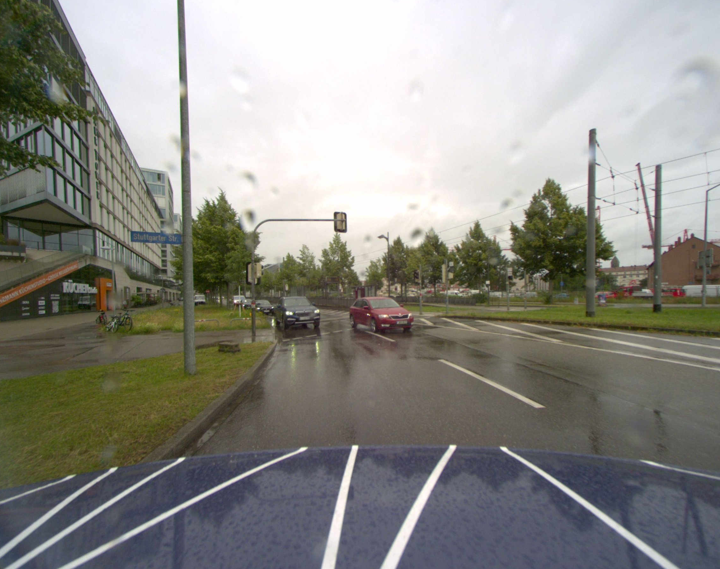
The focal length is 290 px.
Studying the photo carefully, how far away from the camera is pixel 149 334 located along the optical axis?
12752mm

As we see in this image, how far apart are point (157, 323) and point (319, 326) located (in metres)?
8.87

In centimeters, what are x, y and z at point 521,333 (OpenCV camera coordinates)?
(580, 179, 1044)

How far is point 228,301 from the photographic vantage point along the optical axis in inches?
1216

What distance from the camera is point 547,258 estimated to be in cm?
3382

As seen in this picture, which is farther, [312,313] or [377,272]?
[377,272]

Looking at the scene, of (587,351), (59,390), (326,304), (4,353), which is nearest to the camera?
(59,390)

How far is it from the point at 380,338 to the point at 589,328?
763cm

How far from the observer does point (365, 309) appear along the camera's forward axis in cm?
1285

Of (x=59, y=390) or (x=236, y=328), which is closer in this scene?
(x=59, y=390)

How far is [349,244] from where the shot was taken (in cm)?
3223

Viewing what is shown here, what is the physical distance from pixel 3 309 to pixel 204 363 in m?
22.7

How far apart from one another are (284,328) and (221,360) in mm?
7035

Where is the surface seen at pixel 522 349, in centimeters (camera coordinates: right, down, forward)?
(443, 178, 786)

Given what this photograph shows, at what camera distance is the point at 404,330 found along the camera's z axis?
1269 centimetres

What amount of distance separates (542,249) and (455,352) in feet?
107

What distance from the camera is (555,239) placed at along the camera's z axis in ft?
107

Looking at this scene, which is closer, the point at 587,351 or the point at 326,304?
the point at 587,351

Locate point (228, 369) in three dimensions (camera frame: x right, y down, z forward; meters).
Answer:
(-3.04, 1.95, 6.50)

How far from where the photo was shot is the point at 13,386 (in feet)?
17.9

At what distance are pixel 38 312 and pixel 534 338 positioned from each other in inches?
1323

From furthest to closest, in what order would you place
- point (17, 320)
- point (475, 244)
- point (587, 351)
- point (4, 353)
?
point (475, 244) → point (17, 320) → point (4, 353) → point (587, 351)

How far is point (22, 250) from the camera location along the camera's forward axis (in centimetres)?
2518
